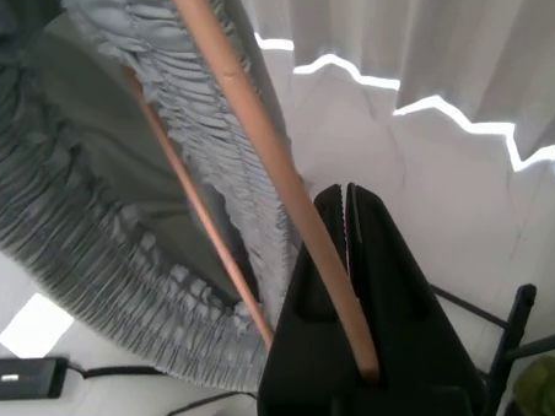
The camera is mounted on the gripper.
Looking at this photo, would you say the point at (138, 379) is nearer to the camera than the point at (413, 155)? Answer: Yes.
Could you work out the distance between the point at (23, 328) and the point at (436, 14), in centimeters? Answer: 140.6
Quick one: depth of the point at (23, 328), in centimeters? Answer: 113.5
